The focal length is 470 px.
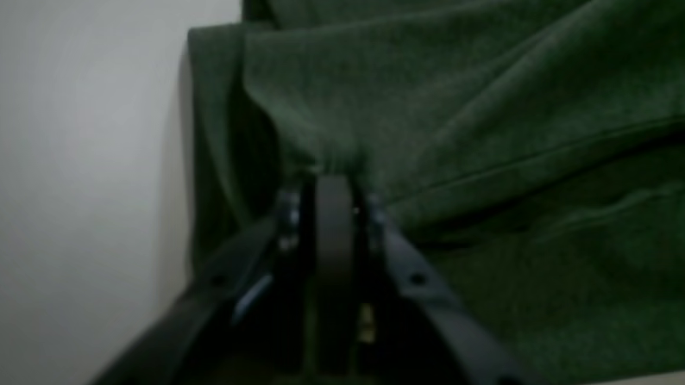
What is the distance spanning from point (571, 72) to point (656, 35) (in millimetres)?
37

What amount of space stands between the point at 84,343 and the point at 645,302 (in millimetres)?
209

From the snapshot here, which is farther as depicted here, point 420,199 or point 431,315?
point 420,199

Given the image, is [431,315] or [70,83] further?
[70,83]

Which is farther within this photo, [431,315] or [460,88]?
[460,88]

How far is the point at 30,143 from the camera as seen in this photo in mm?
170

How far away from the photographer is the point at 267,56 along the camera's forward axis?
0.16m

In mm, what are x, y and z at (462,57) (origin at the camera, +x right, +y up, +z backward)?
(43, 48, -175)

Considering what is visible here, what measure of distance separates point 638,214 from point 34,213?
223 mm

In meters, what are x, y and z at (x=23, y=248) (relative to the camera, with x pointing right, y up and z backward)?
(-0.115, -0.020, -0.163)

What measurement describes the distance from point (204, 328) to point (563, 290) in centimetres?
14.5

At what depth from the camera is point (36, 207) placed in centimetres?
16.7

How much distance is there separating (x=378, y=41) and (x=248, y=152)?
2.34 inches

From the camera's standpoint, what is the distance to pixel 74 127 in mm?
173

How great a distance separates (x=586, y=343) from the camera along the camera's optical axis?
0.17 meters

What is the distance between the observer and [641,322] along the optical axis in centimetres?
17.6

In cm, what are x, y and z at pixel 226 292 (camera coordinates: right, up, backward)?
(-2.0, -1.7, -7.9)

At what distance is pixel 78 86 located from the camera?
0.18 metres

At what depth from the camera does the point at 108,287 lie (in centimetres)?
16.6

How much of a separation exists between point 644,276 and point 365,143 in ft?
0.39

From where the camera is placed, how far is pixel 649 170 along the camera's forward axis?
0.19 metres
